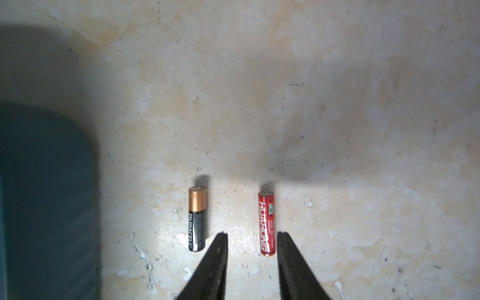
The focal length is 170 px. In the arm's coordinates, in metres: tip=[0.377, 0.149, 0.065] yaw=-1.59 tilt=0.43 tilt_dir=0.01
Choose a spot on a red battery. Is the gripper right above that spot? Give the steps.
Red battery: at (265, 195)
Going straight down, the gripper lands at: (250, 208)
Offset right in the picture ≈ 0.013 m
Offset up in the picture ≈ 0.013 m
Picture right, in the arm's axes = (cos(yaw), sin(yaw)) = (cos(-1.59), sin(-1.59)) = (-0.019, -1.000)
Picture up, in the arm's axes = (-sin(yaw), cos(yaw)) = (1.000, -0.019)
Move = offset right * picture right + offset up * picture up = 0.013 * (-0.019, -1.000) + 0.013 * (1.000, -0.019) = (0.013, -0.013) m
New position = tip + move = (0.377, 0.149) + (0.013, -0.013) = (0.390, 0.136) m
Length of the move = sqrt(0.013^2 + (-0.013)^2) = 0.018 m
Lined up (within 0.02 m)? 0.018 < 0.02, so yes
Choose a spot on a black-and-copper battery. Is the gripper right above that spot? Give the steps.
Black-and-copper battery: at (197, 192)
Going straight down, the gripper lands at: (250, 208)
Offset right in the picture ≈ -0.042 m
Offset up in the picture ≈ 0.016 m
Picture right, in the arm's axes = (cos(yaw), sin(yaw)) = (cos(-1.59), sin(-1.59)) = (-0.019, -1.000)
Picture up, in the arm's axes = (-sin(yaw), cos(yaw)) = (1.000, -0.019)
Move = offset right * picture right + offset up * picture up = -0.042 * (-0.019, -1.000) + 0.016 * (1.000, -0.019) = (0.017, 0.042) m
New position = tip + move = (0.377, 0.149) + (0.017, 0.042) = (0.394, 0.191) m
Length of the move = sqrt(0.017^2 + 0.042^2) = 0.045 m
Lined up (within 0.02 m)? 0.045 >= 0.02, so no
